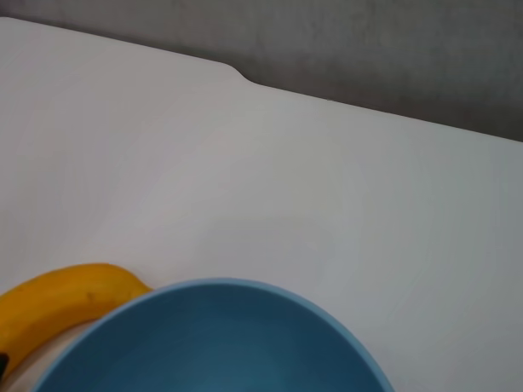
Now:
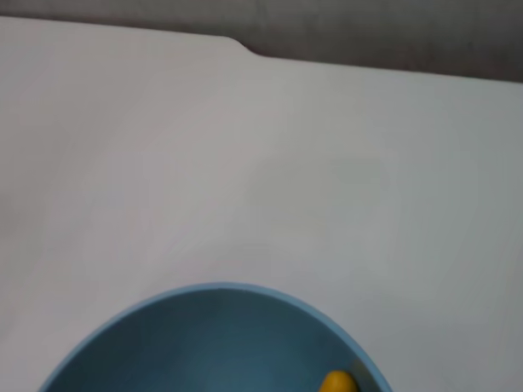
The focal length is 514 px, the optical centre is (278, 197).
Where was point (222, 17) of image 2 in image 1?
[224, 45]
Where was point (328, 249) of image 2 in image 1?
[301, 248]
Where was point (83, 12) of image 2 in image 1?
[93, 24]
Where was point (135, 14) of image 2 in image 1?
[143, 32]
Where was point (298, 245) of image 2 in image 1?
[275, 242]
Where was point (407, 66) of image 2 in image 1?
[382, 109]
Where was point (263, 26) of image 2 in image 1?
[260, 58]
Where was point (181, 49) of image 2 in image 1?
[182, 68]
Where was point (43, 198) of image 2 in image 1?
[40, 180]
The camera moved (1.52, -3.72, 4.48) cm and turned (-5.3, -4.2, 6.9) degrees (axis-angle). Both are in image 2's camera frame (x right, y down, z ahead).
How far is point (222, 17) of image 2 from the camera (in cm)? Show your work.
In image 1: (224, 45)
Lens distortion: small
Corrected for the turn = (224, 45) rotated by (5.3, 4.2, -6.9) degrees = (239, -1)
Shift in y = -1 − 17 = -18 px
Pixels from centre = -1 − 197 = -198 px
Depth = (focal length × move down − pixels from centre × move ahead) ÷ shift = (514 × (-3.72) − (-198) × 4.48) ÷ (-18) = (-1912.08 − (-887.04)) ÷ (-18) = -1025.04 ÷ (-18) = 56.9 cm
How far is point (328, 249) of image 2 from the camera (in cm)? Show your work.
In image 1: (301, 248)
Lens distortion: small
Corrected for the turn = (301, 248) rotated by (5.3, 4.2, -6.9) degrees = (342, 195)
Shift in y = 195 − 249 = -54 px
Pixels from centre = 195 − 197 = -2 px
Depth = (focal length × move down − pixels from centre × move ahead) ÷ shift = (514 × (-3.72) − (-2) × 4.48) ÷ (-54) = (-1912.08 − (-8.96)) ÷ (-54) = -1903.12 ÷ (-54) = 35.2 cm
